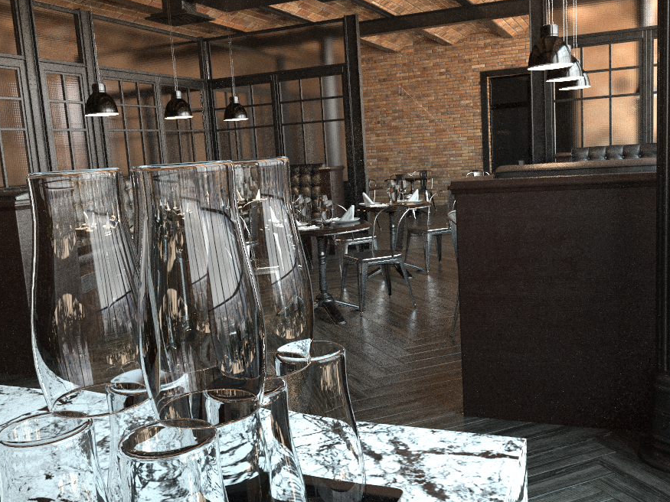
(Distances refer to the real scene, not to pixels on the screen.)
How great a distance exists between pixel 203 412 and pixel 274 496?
13 cm

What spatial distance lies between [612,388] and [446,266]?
4.51m

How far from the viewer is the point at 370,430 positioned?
1028mm

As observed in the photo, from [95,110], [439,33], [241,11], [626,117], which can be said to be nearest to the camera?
[95,110]

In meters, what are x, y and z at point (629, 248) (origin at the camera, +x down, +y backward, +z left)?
(-0.01, -2.92, -1.27)

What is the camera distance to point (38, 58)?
703 cm

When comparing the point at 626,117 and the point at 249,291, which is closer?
the point at 249,291

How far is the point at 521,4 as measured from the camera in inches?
413

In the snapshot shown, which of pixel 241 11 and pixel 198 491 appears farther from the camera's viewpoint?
pixel 241 11

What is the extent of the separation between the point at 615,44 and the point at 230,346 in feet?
27.3

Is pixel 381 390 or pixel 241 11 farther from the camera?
pixel 241 11

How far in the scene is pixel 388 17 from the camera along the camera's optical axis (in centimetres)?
1108

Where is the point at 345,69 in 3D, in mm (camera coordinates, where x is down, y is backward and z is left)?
(-2406, -9011, -142)

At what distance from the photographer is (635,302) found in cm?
294

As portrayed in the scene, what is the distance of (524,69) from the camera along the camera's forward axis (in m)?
14.3

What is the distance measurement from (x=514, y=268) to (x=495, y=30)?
11328 millimetres

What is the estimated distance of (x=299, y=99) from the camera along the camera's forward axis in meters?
9.37

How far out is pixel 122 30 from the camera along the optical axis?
825cm

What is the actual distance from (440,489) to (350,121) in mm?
8509

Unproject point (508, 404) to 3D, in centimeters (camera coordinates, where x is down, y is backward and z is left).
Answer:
(73, -324, -83)

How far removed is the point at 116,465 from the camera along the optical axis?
25.7 inches

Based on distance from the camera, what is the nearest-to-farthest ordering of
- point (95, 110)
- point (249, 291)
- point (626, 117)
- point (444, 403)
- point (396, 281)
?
point (249, 291)
point (444, 403)
point (95, 110)
point (396, 281)
point (626, 117)

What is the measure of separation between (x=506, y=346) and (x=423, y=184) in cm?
1128
